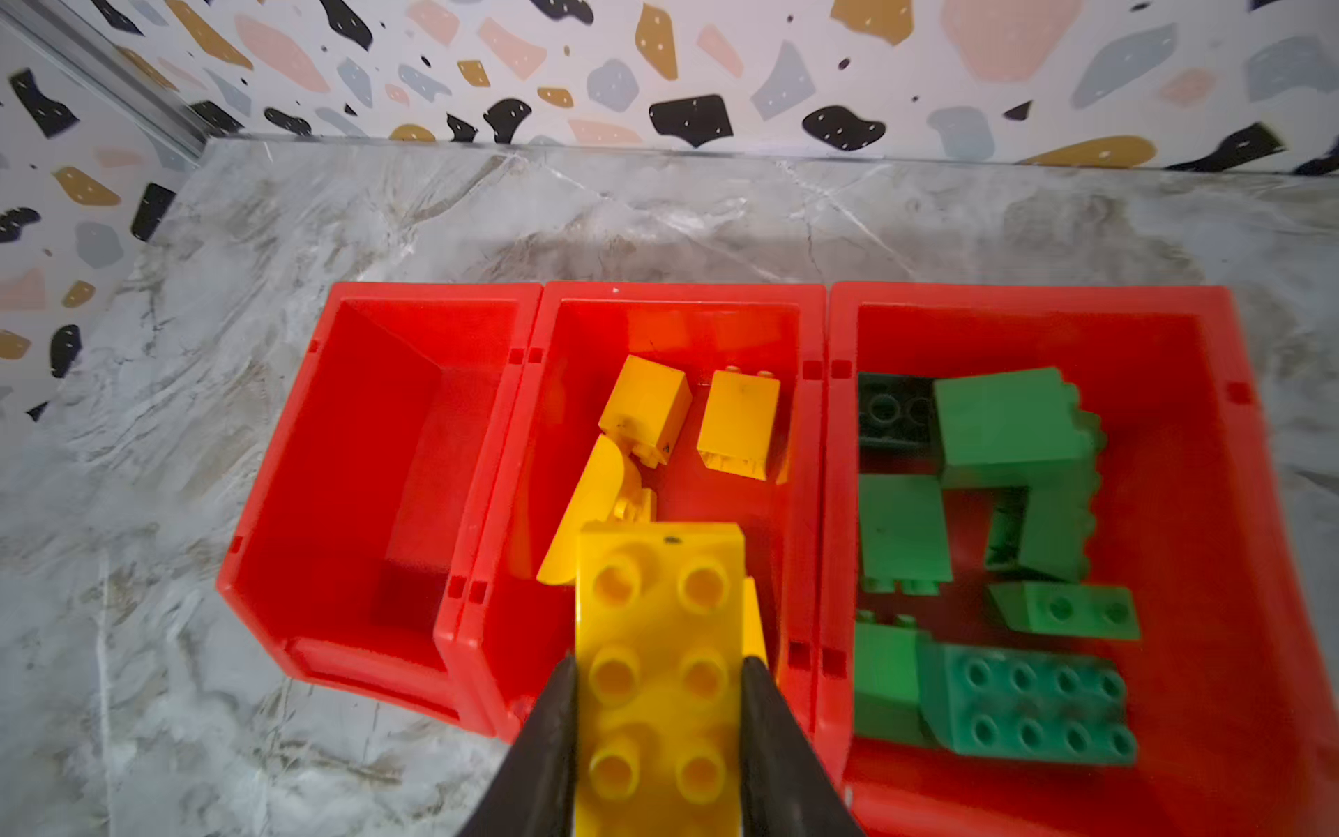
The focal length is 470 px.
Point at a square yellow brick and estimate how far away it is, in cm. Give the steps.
Pixel: (732, 440)
Opposite edges: (730, 472), (745, 374)
Span in pixels = sqrt((745 - 730)^2 + (472 - 374)^2) = 99 px
Physical span: about 4.5 cm
Depth = focal length * physical span / span in pixels = 470 * 4.5 / 99 = 21.4 cm
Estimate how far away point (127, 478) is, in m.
0.341
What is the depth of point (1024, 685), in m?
0.161
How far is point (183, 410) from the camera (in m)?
0.350
